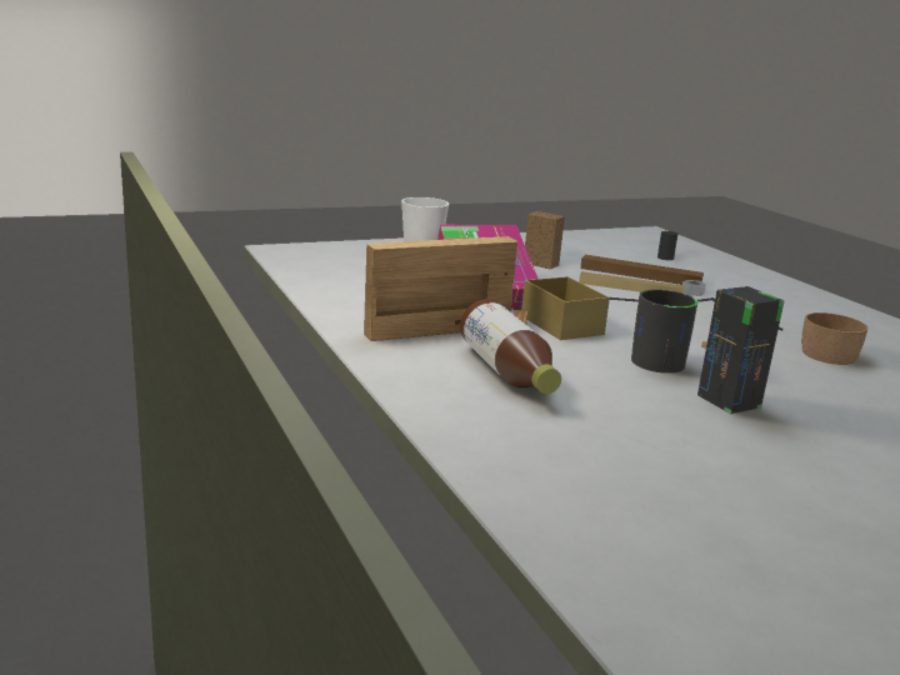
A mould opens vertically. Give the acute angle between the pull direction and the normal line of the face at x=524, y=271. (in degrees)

24°

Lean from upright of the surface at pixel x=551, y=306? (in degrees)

0°

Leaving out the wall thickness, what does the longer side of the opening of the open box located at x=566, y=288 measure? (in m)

0.10 m

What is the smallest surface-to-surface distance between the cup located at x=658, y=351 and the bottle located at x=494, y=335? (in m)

0.14 m

